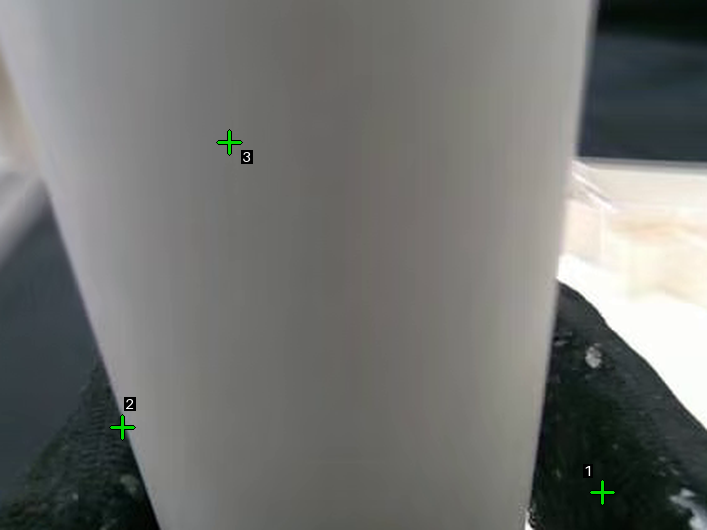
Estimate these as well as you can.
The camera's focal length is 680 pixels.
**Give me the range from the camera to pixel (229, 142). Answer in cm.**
Approximately 5 cm.

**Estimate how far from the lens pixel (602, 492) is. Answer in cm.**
Approximately 6 cm.

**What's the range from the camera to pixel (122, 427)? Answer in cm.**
Approximately 6 cm.

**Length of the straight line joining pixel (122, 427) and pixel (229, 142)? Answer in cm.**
Approximately 3 cm.

